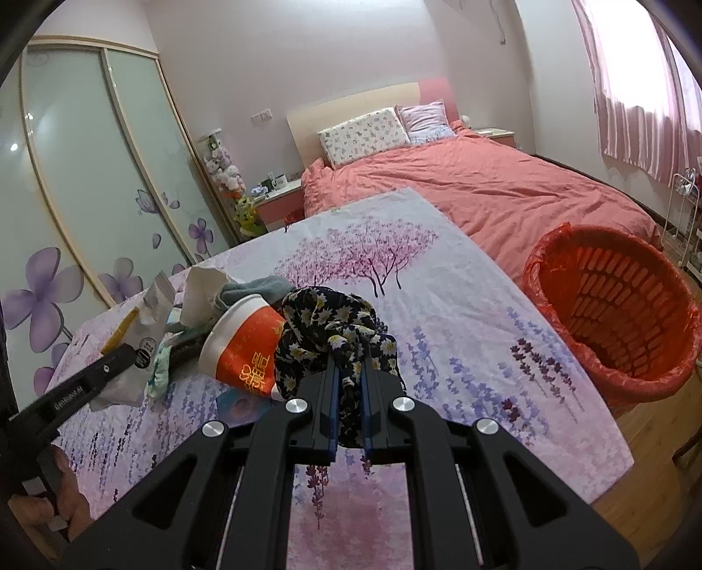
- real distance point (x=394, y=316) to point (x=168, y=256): 64.4 inches
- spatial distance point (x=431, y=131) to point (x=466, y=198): 49.7 inches
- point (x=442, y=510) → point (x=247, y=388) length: 7.3 inches
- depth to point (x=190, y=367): 11.3 inches
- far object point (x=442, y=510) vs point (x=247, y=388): point (x=247, y=388)
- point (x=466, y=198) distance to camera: 38.7 inches
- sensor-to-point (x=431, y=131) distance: 73.2 inches
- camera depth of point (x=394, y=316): 10.4 inches
